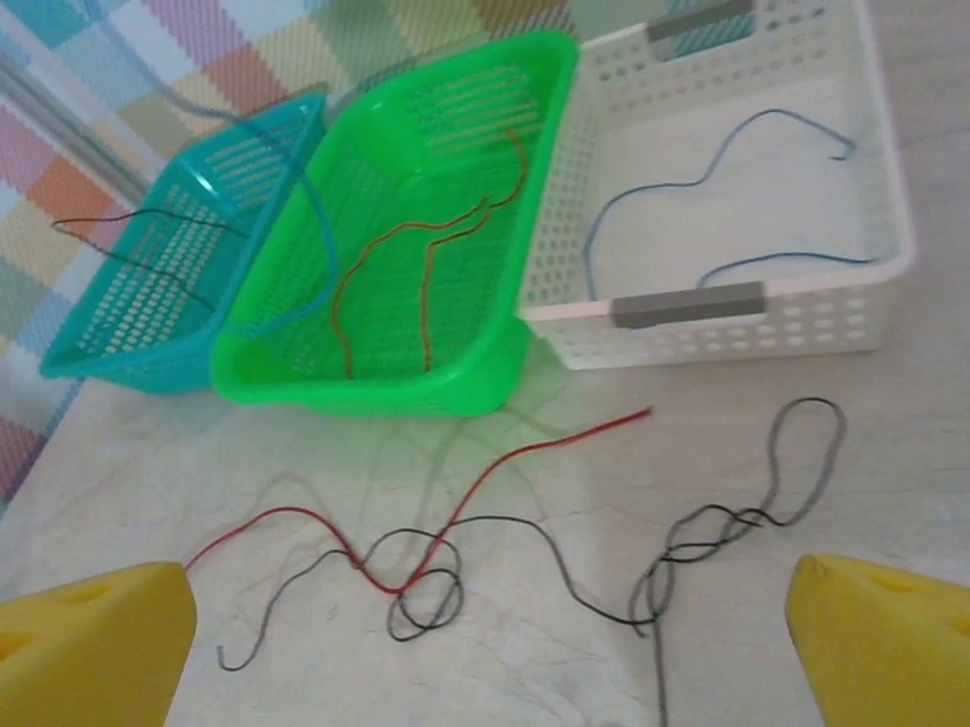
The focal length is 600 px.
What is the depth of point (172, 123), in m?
0.795
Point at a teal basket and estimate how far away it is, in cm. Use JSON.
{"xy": [143, 326], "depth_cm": 67.4}
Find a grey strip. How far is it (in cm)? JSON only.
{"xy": [725, 302], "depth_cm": 30.4}
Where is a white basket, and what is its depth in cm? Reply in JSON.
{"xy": [647, 120], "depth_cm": 53.3}
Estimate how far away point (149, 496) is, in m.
0.569
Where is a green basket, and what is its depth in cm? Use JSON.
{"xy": [422, 147], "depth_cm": 63.9}
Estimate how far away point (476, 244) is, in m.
0.547
